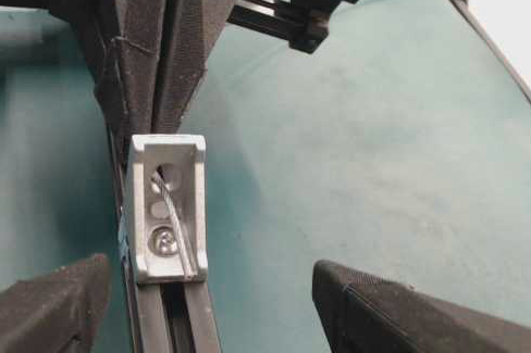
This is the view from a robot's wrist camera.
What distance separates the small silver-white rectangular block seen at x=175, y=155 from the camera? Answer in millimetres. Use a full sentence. The small silver-white rectangular block seen at x=175, y=155 is at a depth of 182mm.
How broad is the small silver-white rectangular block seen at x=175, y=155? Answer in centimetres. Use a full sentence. The true width of the small silver-white rectangular block seen at x=175, y=155 is 2.2cm.
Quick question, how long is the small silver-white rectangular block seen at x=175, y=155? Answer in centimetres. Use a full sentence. The longest side of the small silver-white rectangular block seen at x=175, y=155 is approximately 3.8cm.
